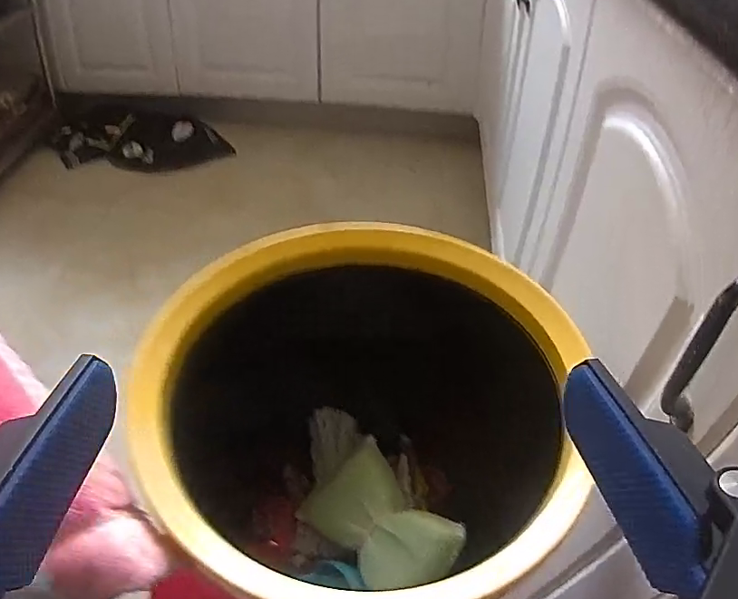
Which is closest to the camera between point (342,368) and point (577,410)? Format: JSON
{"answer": "point (577,410)"}
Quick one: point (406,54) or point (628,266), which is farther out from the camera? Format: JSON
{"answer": "point (406,54)"}
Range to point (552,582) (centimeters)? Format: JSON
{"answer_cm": 41.3}
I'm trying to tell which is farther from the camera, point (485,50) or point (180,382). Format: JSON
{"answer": "point (485,50)"}
